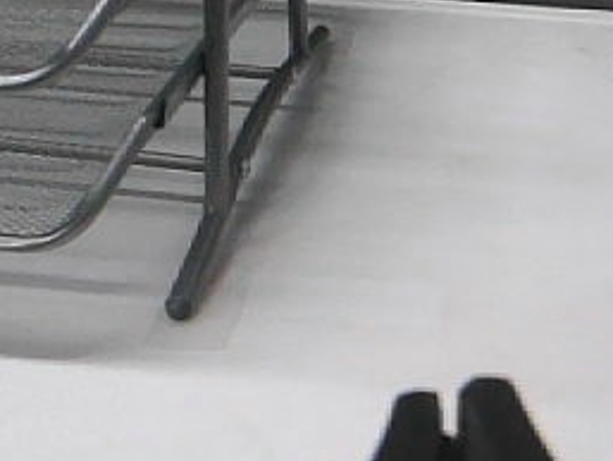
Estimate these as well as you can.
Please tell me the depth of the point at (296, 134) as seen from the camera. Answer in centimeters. I'd estimate 57.7 centimeters.
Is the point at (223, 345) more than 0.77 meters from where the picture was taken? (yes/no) no
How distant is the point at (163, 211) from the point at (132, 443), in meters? Somewhere around 0.144 meters.
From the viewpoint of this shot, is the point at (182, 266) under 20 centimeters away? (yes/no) no
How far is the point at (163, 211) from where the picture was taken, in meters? About 0.516 meters from the camera.
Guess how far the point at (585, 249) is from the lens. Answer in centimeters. 48.5 centimeters or so.
